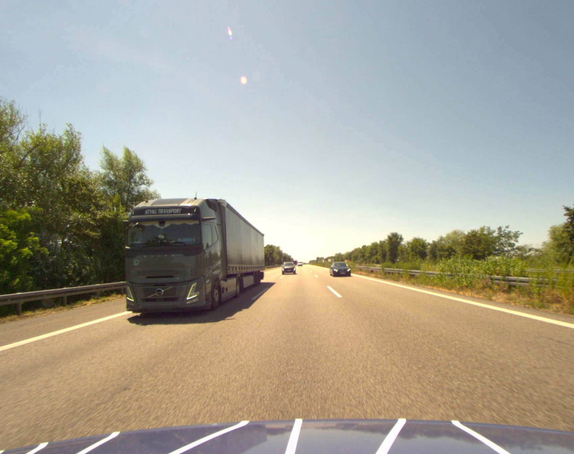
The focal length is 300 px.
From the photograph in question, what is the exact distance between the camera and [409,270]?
21672mm

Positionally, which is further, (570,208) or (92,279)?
(570,208)

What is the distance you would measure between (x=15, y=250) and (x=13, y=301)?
2640 mm

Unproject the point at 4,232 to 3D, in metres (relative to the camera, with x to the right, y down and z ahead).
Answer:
(-10.50, 0.27, 11.90)

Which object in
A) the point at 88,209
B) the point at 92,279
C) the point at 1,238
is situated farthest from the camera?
the point at 88,209

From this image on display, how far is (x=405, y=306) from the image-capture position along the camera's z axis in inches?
402

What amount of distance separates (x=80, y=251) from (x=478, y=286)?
20.7 m

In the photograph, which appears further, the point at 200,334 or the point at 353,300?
the point at 353,300

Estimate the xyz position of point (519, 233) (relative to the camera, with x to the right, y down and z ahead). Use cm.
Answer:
(3803, 121, 4843)

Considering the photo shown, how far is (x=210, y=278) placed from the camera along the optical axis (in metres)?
9.86

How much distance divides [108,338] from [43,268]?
36.3ft

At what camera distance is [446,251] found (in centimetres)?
6414

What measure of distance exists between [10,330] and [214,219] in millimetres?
6601

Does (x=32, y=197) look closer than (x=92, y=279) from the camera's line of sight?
Yes

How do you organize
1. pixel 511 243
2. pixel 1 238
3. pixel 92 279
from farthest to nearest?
pixel 511 243 → pixel 92 279 → pixel 1 238

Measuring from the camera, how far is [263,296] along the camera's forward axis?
14.7m

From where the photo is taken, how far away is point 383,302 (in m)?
11.4

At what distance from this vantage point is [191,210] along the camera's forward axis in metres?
9.75

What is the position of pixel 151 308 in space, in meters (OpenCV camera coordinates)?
(-3.94, 2.40, 8.85)

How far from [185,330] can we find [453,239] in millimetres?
74901

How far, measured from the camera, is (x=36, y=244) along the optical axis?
14885 mm

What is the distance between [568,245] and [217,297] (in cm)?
4382

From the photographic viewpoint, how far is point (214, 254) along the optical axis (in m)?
10.4
